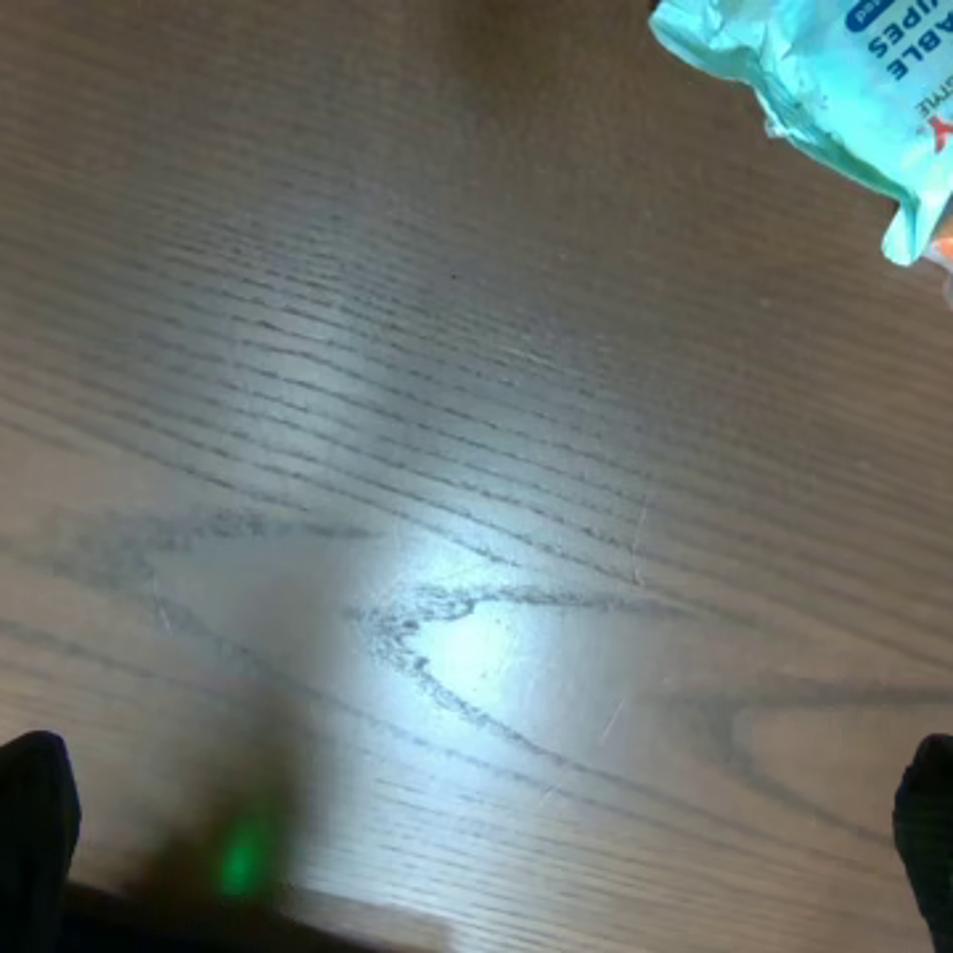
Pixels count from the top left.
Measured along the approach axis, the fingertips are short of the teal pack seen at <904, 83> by 0.119 metres.
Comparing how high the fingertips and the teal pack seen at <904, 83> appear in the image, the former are lower.
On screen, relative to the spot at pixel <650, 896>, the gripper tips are higher.
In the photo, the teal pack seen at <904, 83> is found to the right of the gripper.
